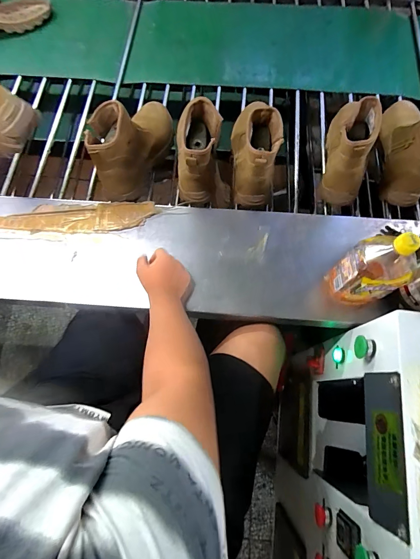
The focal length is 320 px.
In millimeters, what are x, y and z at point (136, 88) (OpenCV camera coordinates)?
(-332, -864, 1434)

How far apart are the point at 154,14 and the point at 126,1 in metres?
0.118

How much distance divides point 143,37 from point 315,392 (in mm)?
1213

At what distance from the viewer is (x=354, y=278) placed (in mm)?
542

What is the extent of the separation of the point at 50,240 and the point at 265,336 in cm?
51.2

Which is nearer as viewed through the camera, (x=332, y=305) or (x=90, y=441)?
(x=90, y=441)

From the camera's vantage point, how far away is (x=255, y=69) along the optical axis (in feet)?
3.371

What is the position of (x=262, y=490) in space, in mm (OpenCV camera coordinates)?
(200, 813, 1217)

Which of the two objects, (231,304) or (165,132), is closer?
(231,304)

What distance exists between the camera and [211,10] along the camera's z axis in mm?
1072

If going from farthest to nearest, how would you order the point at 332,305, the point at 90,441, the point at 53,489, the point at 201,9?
1. the point at 201,9
2. the point at 332,305
3. the point at 90,441
4. the point at 53,489

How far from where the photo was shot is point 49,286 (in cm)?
66.7

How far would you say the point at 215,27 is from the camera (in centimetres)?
103.8

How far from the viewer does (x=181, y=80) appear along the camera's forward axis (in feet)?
3.016

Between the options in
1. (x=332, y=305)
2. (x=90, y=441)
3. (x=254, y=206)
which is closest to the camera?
(x=90, y=441)

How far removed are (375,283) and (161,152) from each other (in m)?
0.575

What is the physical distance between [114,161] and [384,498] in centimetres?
75.1

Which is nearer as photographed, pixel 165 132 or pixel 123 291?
pixel 123 291

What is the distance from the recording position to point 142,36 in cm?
103.5

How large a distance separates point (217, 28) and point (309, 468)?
133.5 cm

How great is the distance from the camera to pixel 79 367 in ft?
1.971

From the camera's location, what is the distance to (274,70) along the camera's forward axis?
1038 millimetres

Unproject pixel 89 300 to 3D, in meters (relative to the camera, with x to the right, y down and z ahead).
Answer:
(-0.249, 0.043, 0.654)
